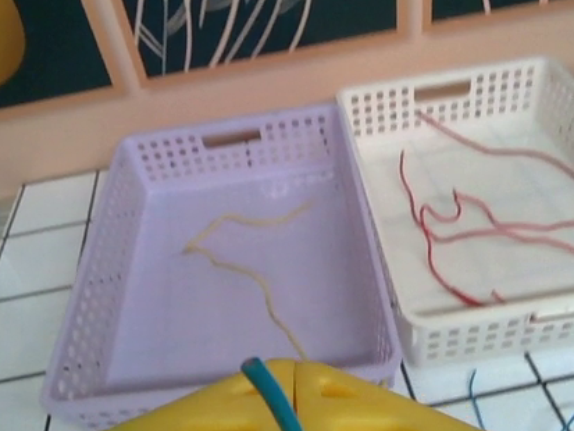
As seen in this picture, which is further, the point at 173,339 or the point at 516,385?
the point at 173,339

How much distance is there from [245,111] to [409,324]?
39.1 centimetres

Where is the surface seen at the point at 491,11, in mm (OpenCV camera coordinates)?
(251, -250, 660)

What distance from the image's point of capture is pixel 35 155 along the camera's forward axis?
0.694 metres

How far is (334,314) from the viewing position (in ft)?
1.646

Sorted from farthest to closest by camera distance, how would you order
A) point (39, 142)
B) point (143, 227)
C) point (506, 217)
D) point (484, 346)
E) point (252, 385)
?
point (39, 142) > point (143, 227) > point (506, 217) > point (484, 346) > point (252, 385)

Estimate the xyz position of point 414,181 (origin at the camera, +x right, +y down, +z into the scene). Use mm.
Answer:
(143, -39, 617)

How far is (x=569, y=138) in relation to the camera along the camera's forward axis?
1.976 ft

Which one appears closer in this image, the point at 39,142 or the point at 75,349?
the point at 75,349

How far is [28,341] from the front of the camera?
20.86 inches

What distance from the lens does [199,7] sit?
60.2 centimetres

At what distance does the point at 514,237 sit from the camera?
0.537 meters

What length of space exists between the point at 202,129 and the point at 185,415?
0.563m

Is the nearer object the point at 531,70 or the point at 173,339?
the point at 173,339

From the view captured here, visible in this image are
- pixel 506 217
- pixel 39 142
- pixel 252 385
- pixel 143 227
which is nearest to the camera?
pixel 252 385

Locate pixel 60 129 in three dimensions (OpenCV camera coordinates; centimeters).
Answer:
(-28.2, -10.6, 67.6)

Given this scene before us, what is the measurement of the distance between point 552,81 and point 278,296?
0.399 m

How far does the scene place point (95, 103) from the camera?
66.0cm

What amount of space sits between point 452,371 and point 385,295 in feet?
0.318

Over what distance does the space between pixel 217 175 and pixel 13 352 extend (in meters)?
0.283

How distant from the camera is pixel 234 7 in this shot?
0.609m

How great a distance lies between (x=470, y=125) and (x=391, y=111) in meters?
0.102

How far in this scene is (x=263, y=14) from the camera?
0.619 metres
